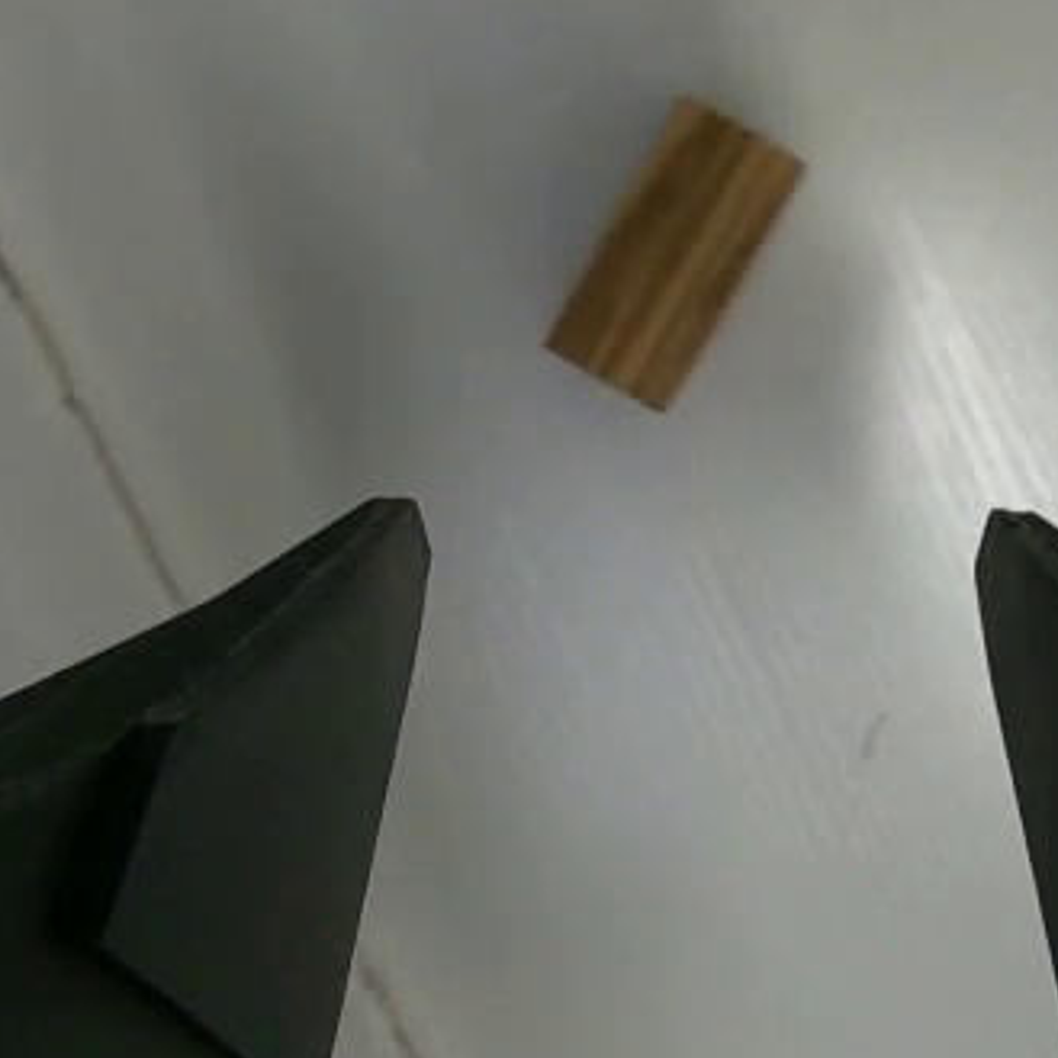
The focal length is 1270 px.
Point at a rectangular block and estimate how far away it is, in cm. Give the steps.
Pixel: (709, 194)
Endpoints: (605, 378), (744, 128)
Apparent size = √((744 − 605)² + (378 − 128)²) = 286 px
Real size ≈ 5.8 cm
Distance = focal length × real size ÷ apparent size = 1270 × 5.8 ÷ 286 = 25.8 cm
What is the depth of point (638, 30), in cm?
28.2
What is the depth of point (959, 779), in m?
0.297
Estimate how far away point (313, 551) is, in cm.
12.8
